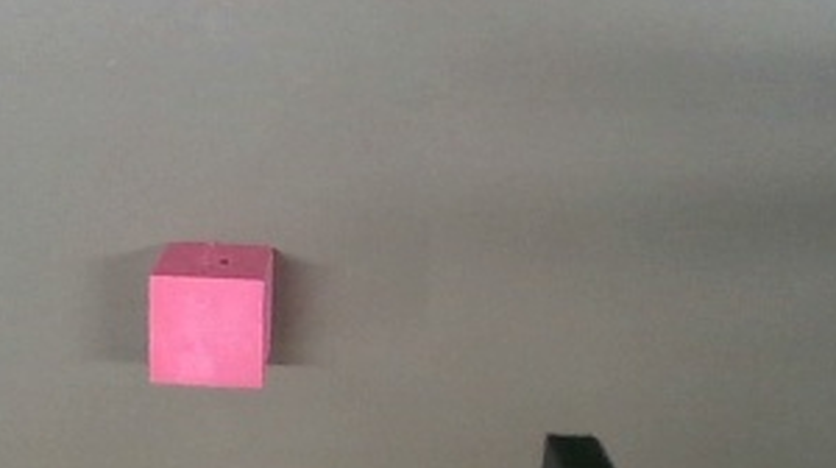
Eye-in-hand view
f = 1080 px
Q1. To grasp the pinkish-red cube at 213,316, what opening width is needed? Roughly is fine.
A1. 63 millimeters.

